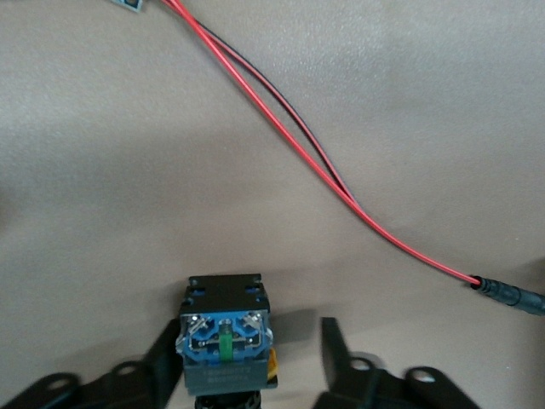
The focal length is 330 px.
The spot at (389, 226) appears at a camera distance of 15.4 centimetres.
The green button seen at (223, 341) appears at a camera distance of 12.7 centimetres.
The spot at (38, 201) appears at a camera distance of 13.0 centimetres.
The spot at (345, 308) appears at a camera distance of 16.3 centimetres.
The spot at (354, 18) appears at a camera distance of 12.6 centimetres.
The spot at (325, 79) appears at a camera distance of 13.1 centimetres.
